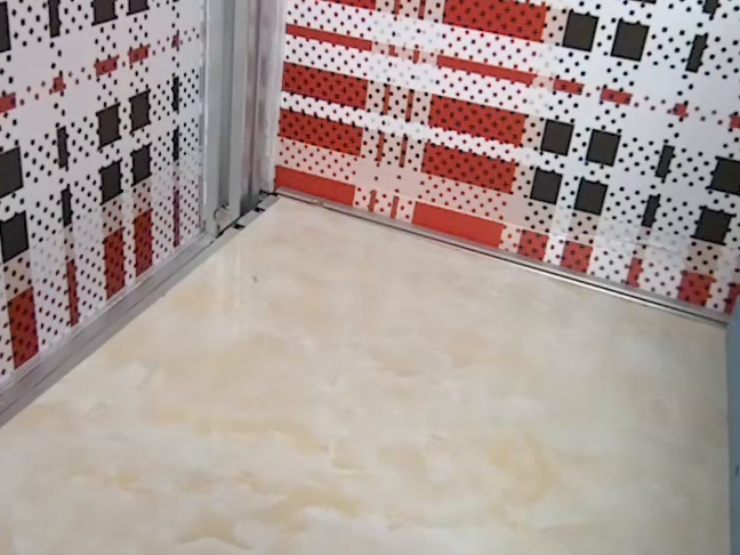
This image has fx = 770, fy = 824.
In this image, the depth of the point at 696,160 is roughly 50.2 cm.
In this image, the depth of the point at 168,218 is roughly 53.7 cm.
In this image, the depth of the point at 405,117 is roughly 55.2 cm.
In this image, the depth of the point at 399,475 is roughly 33.8 cm.
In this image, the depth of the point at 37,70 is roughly 38.4 cm.
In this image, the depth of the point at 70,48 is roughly 40.2 cm.
